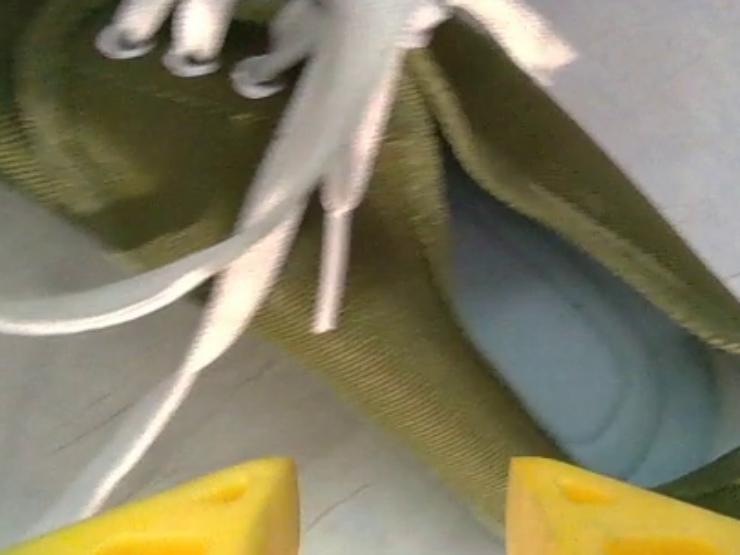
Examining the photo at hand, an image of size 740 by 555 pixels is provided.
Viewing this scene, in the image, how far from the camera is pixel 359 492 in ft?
0.550

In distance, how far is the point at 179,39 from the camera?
121mm

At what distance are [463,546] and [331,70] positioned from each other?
0.119 metres

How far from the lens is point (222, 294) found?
11.4cm

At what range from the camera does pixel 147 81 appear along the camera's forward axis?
12.0 centimetres

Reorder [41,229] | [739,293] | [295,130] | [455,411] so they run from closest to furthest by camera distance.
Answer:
[295,130], [455,411], [41,229], [739,293]

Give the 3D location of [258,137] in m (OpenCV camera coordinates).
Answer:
(-0.019, -0.024, 0.120)

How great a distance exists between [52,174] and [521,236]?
0.093m

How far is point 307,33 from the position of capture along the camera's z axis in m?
0.110

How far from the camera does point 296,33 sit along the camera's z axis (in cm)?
11.2

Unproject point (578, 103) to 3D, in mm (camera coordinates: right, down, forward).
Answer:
(64, -54, 215)

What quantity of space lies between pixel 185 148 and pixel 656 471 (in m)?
0.124

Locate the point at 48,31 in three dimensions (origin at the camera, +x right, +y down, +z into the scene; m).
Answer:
(-0.054, -0.041, 0.119)

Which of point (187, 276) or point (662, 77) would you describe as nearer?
point (187, 276)

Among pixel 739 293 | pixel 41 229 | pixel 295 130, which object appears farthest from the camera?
pixel 739 293

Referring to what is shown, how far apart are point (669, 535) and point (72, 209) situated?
0.100 metres

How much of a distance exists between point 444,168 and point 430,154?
0.046 feet

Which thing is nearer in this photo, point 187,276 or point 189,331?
point 187,276

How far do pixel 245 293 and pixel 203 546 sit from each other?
0.157ft

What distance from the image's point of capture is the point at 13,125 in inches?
4.57

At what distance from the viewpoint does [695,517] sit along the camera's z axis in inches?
2.90

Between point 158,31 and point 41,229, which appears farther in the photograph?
point 41,229

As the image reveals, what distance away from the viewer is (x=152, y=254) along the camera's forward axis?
4.73 inches
